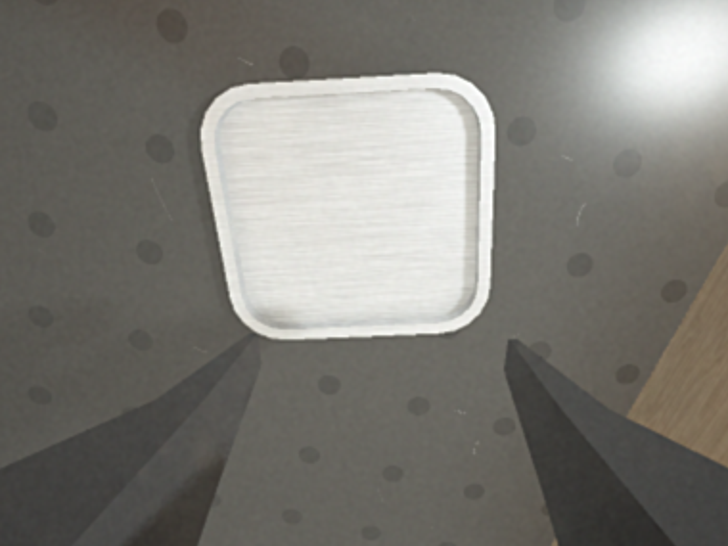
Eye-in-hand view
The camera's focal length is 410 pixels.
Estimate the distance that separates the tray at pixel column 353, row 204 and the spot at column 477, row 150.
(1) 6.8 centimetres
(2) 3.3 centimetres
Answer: 1
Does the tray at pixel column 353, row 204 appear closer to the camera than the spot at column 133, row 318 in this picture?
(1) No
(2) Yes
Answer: 2
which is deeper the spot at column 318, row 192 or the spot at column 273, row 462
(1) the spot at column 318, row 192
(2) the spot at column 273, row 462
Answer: 2
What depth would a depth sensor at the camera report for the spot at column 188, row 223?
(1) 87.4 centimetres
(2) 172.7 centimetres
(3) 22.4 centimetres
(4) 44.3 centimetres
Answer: 3
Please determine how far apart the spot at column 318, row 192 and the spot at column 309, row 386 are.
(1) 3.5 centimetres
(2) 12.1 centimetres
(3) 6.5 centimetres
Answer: 2
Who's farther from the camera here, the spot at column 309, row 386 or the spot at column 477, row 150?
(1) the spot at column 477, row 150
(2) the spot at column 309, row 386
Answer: 2
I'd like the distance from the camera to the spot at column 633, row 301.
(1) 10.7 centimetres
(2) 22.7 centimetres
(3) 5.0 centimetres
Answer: 2
